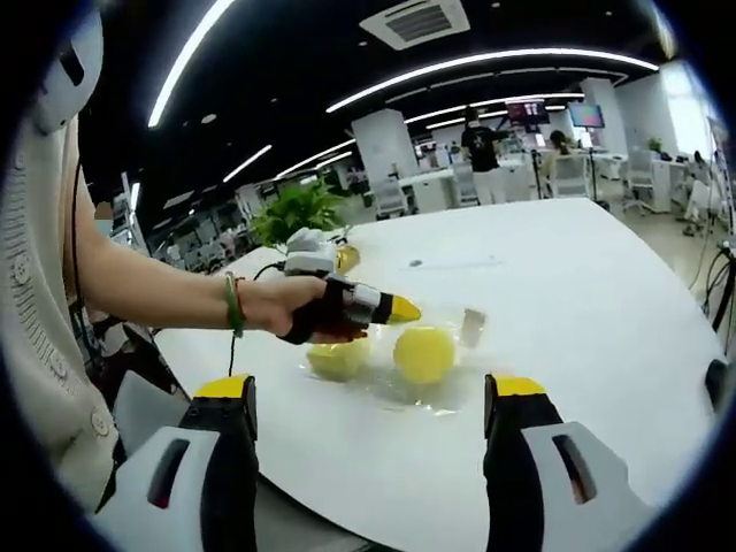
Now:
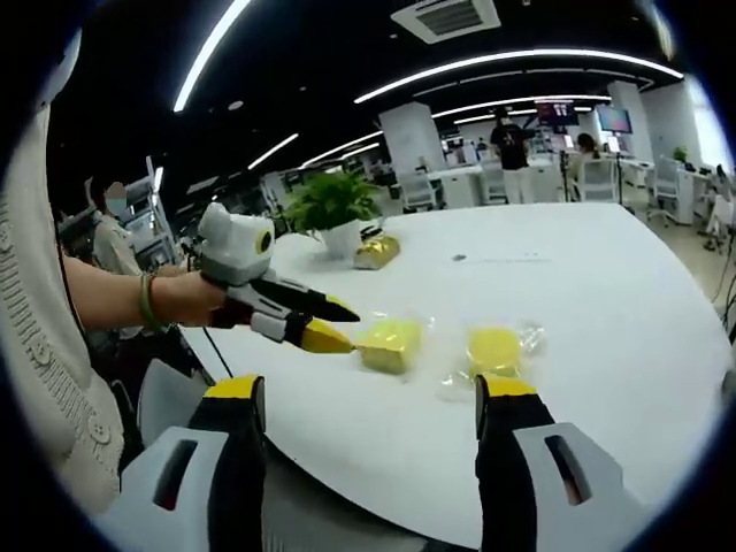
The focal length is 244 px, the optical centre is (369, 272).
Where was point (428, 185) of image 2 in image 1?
[399, 192]
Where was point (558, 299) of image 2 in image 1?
[513, 300]
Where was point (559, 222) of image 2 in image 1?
[523, 221]
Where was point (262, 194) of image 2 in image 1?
[238, 207]
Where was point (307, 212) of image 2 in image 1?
[271, 226]
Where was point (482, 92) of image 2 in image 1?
[452, 96]
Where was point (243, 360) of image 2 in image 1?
[211, 372]
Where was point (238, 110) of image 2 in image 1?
[212, 124]
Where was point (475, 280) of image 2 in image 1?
[429, 285]
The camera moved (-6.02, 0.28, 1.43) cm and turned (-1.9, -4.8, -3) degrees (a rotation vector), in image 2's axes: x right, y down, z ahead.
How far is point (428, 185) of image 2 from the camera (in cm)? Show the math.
Same point in image 1: (399, 192)
Lens distortion: small
Without the rotation = (399, 192) rotated by (1.9, 4.8, 3) degrees = (425, 184)
Shift in x = 425 - 428 = -3 px, too small to triangulate
Depth ≈ 326.2 cm
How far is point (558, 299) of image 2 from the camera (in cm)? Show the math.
Same point in image 1: (513, 300)
Lens distortion: too large to triangulate
Depth ≈ 34.8 cm
